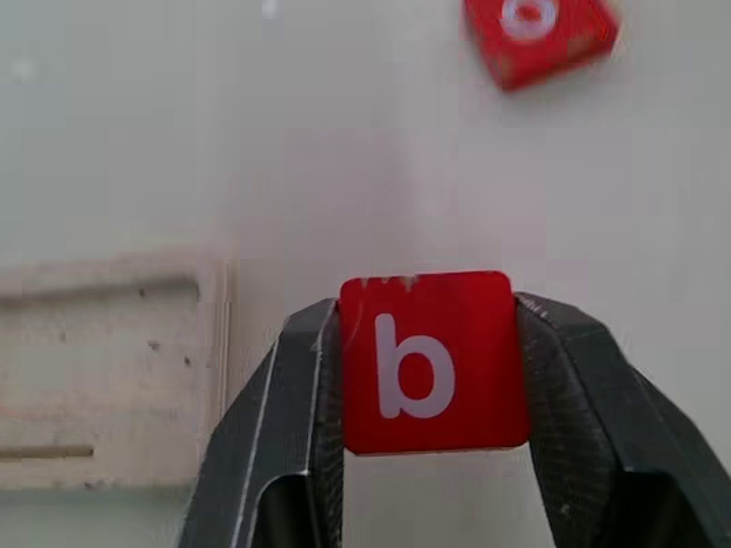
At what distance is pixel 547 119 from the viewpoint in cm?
14.4

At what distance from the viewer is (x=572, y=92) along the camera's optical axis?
14.5 centimetres

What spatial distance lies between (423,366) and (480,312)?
14 mm

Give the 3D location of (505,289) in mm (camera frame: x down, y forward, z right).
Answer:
(3, 97, 25)

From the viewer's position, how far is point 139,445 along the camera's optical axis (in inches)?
5.37

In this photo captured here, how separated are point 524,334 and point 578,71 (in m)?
0.091

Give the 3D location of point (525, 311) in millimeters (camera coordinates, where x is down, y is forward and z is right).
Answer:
(6, 91, 27)

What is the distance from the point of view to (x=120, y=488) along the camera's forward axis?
0.447 ft

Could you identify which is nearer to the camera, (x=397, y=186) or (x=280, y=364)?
(x=280, y=364)

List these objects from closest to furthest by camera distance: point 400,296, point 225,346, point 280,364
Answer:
1. point 280,364
2. point 400,296
3. point 225,346

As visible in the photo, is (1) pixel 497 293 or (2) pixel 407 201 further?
(2) pixel 407 201

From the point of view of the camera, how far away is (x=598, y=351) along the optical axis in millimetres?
71

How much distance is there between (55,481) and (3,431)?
21 millimetres

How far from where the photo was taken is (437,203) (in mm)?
145

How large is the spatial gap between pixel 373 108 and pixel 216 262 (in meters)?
0.063

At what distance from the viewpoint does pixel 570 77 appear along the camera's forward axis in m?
0.146

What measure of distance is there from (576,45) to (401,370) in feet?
0.341

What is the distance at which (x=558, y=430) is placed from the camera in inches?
2.86

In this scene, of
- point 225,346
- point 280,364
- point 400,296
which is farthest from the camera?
point 225,346

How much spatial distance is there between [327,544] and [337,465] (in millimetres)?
12

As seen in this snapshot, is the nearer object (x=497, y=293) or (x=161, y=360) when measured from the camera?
(x=497, y=293)

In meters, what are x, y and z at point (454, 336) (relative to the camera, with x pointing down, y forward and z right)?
(0.011, 0.095, 0.016)

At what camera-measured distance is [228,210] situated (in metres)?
0.154
